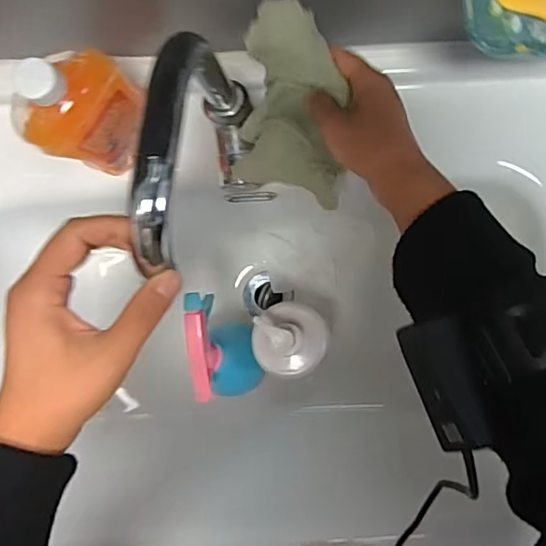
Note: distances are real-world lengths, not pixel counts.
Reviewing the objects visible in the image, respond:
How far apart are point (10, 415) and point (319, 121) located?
0.832 feet

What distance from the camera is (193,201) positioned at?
0.661 metres

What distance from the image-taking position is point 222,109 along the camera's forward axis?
43.4 centimetres

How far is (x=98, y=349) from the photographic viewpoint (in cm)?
30.0

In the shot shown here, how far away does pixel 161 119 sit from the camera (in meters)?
0.297

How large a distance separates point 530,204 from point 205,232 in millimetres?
375

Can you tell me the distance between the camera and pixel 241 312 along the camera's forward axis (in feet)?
2.247

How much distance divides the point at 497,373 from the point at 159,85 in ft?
0.798

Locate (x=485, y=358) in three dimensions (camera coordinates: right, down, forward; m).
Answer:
(0.117, 0.046, 0.292)

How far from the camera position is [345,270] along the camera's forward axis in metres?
0.627

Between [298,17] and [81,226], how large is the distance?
0.221 metres

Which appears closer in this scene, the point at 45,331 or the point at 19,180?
the point at 45,331

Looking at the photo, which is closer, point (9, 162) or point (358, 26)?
point (358, 26)

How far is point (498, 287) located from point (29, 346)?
10.09 inches

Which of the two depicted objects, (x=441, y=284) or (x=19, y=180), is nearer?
(x=441, y=284)

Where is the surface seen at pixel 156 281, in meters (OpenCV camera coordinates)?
(-0.063, 0.003, 0.309)

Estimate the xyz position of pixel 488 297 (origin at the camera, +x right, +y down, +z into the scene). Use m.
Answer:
(0.126, 0.014, 0.305)

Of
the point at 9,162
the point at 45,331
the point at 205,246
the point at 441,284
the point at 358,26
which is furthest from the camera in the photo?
the point at 205,246

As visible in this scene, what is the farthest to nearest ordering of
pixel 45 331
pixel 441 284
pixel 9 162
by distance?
pixel 9 162, pixel 441 284, pixel 45 331

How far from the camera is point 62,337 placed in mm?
298

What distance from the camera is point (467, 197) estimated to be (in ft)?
1.064

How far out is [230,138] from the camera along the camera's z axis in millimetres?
470

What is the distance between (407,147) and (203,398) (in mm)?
282
